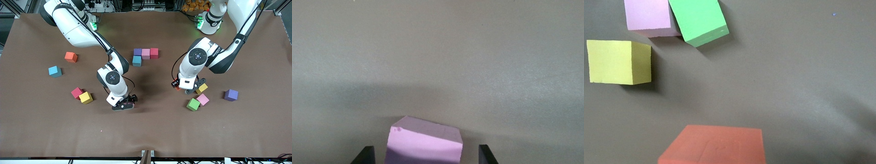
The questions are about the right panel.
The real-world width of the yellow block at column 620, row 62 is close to 0.06 m.
